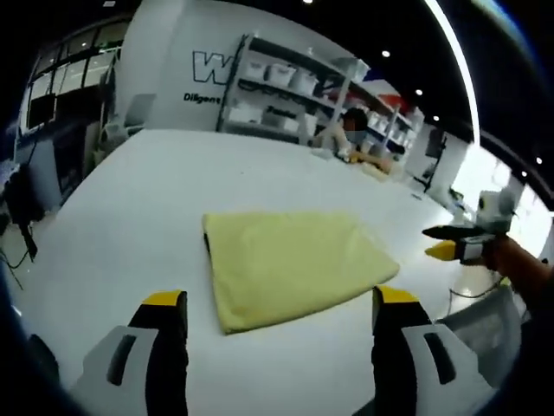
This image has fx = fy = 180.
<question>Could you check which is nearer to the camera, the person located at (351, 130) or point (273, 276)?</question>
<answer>The closer one is point (273, 276).</answer>
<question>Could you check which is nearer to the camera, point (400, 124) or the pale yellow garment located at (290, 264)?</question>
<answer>The closer one is the pale yellow garment located at (290, 264).</answer>
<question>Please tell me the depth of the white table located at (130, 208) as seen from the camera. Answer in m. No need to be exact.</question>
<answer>It's roughly 0.26 m from the lens.</answer>
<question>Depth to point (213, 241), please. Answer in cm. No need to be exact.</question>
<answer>It's about 27 cm away.</answer>
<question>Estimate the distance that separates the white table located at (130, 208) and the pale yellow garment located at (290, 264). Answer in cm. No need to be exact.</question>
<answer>Just about 32 cm.</answer>
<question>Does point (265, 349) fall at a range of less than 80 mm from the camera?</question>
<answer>No.</answer>
